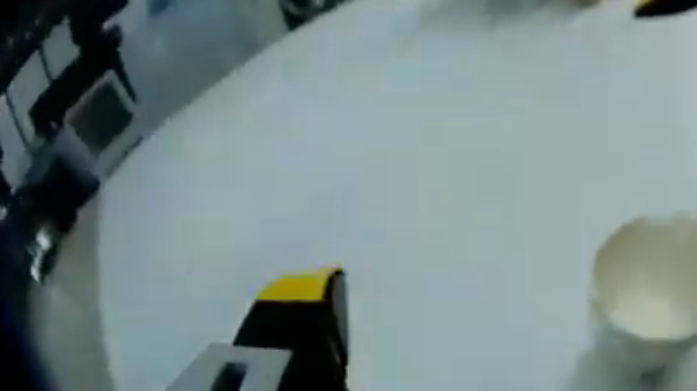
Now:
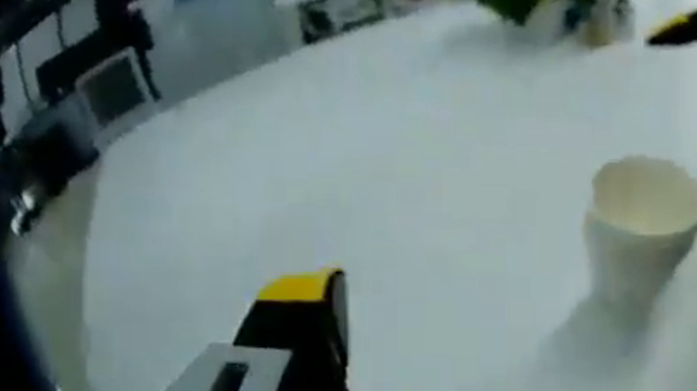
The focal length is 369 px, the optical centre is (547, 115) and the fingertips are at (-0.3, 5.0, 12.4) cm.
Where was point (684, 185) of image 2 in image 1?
[692, 262]
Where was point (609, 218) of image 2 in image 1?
[611, 308]
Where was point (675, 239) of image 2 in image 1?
[687, 336]
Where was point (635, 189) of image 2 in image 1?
[638, 267]
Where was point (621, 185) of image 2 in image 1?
[623, 262]
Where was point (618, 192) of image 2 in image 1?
[620, 268]
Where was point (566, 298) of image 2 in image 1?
[569, 337]
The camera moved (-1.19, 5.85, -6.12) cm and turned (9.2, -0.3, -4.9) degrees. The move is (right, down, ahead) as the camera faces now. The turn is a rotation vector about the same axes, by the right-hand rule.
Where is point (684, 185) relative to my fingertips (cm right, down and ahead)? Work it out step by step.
In image 1: (692, 262)
Lens distortion: noticeable, but triangulation still works here
With the camera's turn undone = (692, 262) rotated by (-9.2, 0.3, 4.9) degrees = (690, 350)
Shift in y = 350 - 185 = 165 px
Pixels from centre = 350 - 115 = 235 px
Depth = (focal length × move down - pixels from centre × move ahead) / shift = (369 × 5.85 - 235 × (-6.12)) / 165 = (2158.65 - (-1438.2)) / 165 = 3596.85 / 165 = 21.8 cm
Right of the camera ≈ 8.6 cm
Down from the camera ≈ 4.4 cm
Offset = (right, down, depth) - fingertips = (8.6, 4.4, 21.8) - (-0.3, 5.0, 12.4) = (8.9, -0.6, 9.4) cm
Between the fingers? no
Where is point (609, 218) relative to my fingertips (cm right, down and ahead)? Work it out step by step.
In image 1: (611, 308)
Lens distortion: too large to triangulate
Estimated depth ≈ 21.5 cm
Right of the camera ≈ 3.8 cm
Down from the camera ≈ 6.2 cm
Offset = (right, down, depth) - fingertips = (3.8, 6.2, 21.5) - (-0.3, 5.0, 12.4) = (4.1, 1.2, 9.1) cm
Between the fingers? no
